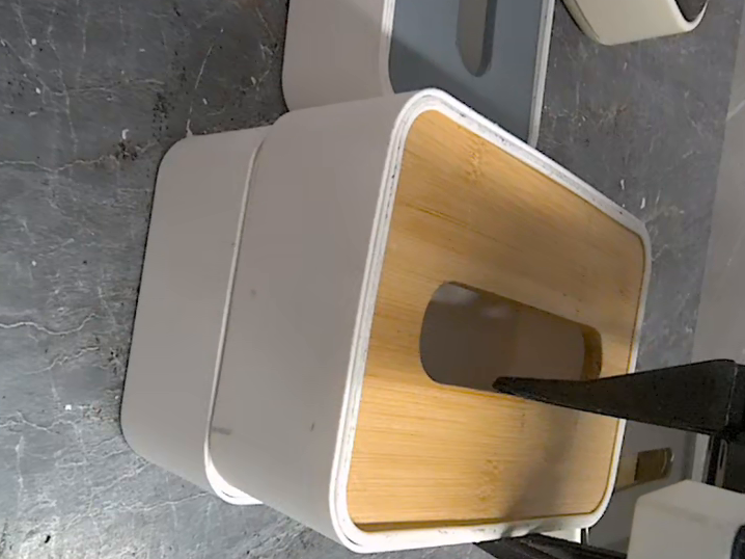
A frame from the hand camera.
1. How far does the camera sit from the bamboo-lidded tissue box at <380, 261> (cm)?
18.7
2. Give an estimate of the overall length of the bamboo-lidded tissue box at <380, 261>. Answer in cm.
20.7
